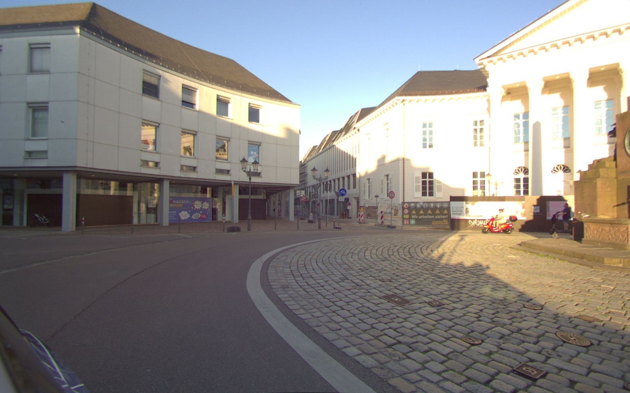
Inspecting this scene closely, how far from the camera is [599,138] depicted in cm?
2776

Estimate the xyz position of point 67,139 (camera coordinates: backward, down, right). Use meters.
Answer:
(-18.93, -3.18, -14.04)

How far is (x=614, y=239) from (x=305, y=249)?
27.0ft

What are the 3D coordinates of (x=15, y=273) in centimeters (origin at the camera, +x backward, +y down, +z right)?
(-715, 167, -643)

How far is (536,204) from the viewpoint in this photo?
23.0 metres

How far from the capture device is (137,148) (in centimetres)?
2247

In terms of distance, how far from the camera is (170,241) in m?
14.3

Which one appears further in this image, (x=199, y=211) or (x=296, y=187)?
(x=296, y=187)

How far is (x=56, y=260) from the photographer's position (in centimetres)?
900

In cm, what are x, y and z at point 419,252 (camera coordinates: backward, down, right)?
(-923, 159, 309)

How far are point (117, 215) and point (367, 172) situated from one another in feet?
96.7

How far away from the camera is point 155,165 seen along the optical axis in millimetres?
24140

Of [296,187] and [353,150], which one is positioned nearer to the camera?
[296,187]

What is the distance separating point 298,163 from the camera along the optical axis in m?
33.1

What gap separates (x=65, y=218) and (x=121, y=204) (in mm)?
5393

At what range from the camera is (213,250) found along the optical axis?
35.9 feet

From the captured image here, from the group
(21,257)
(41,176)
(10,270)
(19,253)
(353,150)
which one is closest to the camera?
(10,270)

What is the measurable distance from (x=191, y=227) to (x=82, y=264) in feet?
56.3

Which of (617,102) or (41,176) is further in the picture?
(617,102)

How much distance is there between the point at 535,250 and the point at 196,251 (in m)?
10.0

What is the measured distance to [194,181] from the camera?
26.4 metres

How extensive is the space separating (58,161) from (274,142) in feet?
56.4

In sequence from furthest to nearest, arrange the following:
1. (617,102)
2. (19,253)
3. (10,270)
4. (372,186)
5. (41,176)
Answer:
(372,186) > (617,102) > (41,176) > (19,253) > (10,270)
